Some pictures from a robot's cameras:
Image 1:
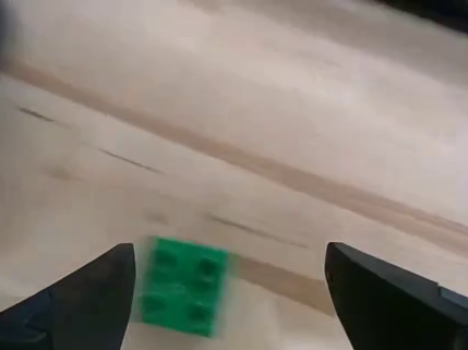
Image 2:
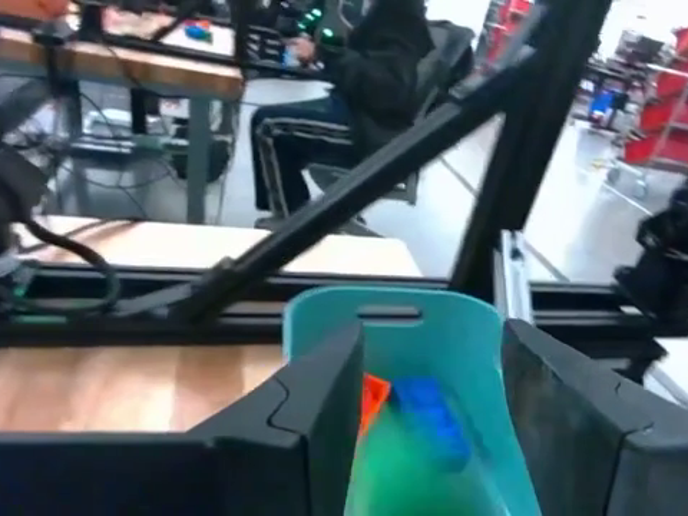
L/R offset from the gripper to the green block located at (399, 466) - left: 0.8 cm
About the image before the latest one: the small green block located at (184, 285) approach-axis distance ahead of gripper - 1.4 cm
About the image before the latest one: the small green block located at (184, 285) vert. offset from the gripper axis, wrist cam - down: 2.0 cm
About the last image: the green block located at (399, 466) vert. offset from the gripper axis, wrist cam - down: 15.6 cm
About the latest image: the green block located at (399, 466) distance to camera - 27.9 cm
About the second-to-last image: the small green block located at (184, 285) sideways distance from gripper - left: 1.6 cm
